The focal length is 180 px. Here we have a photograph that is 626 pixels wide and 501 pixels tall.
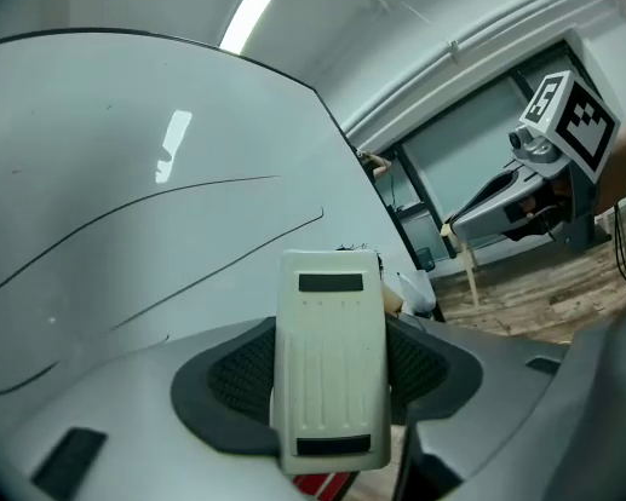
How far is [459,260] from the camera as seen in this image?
2.06 meters

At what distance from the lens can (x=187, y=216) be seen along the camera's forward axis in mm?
187

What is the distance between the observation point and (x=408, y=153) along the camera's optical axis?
6.764ft

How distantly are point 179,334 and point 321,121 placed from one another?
655mm

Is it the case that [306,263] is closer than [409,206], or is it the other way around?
[306,263]

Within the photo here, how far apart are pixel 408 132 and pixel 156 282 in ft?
8.78

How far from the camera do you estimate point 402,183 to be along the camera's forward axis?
2.27 meters

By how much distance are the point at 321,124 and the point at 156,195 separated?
0.54 metres

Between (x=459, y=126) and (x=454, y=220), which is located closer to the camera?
(x=454, y=220)

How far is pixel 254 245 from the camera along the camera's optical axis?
0.782 ft

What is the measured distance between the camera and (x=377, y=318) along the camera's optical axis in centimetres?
8.1

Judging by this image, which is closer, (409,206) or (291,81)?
(291,81)

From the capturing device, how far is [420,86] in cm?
119.8

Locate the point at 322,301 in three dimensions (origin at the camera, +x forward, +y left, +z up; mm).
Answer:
(87, -5, -25)

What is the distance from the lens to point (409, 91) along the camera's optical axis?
1.24 meters

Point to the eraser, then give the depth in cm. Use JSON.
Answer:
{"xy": [331, 366], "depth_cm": 7.2}

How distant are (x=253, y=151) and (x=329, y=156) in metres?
0.26

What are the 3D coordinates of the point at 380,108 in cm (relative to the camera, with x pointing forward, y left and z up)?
(142.0, -66.2, 140.4)
